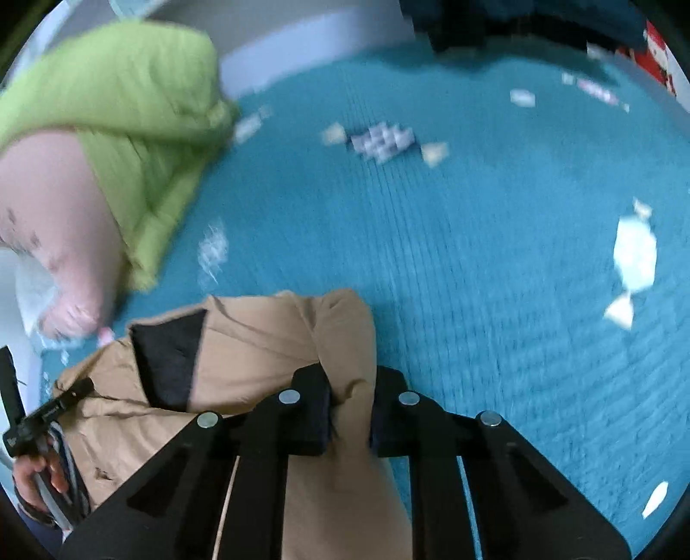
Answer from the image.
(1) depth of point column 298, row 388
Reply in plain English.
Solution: The camera is 8.7 centimeters from point column 298, row 388.
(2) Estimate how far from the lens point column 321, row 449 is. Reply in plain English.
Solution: Close to 6.6 centimeters.
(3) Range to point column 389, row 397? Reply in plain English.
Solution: The depth is 8.3 centimeters.
